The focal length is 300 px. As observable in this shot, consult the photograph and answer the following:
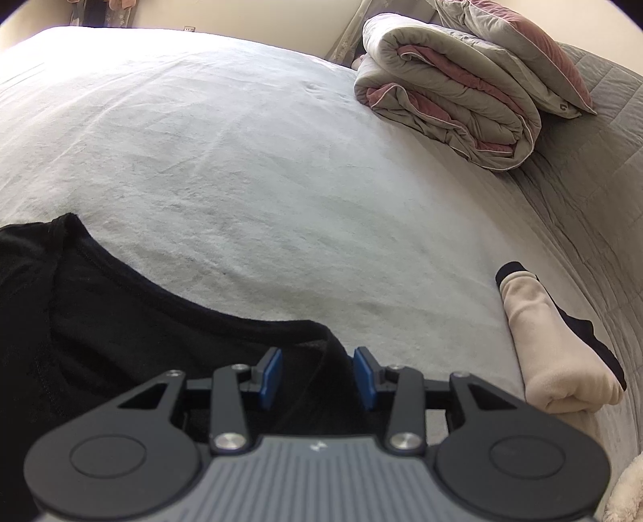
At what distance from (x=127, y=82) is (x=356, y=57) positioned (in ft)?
5.568

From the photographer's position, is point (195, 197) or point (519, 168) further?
point (519, 168)

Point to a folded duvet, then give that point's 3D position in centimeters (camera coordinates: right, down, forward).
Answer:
(454, 92), at (32.0, -44.3, 54.4)

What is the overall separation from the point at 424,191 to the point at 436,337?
0.827ft

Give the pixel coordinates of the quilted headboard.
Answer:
[594, 169]

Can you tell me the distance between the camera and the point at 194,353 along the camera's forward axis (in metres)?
0.153

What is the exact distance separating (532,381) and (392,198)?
0.261 m

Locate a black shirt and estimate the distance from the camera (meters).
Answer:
(120,321), 0.148 meters

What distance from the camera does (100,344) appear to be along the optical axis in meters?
0.133

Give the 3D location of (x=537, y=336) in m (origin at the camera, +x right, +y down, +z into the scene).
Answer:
(0.222, 0.054, 0.240)

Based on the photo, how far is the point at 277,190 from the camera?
11.02 inches

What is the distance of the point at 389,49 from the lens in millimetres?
487

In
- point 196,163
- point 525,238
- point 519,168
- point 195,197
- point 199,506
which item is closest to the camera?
point 199,506

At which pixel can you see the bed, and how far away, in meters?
(261,160), 0.304 meters

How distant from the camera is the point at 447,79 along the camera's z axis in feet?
1.736

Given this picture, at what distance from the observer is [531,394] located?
0.217 metres

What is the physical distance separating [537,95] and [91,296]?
0.945 m

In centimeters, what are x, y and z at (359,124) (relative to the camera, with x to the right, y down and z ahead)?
(7.7, -29.0, 49.3)

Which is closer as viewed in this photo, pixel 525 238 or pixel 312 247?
pixel 312 247

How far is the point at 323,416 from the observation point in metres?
0.159

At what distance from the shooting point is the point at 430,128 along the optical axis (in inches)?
24.00
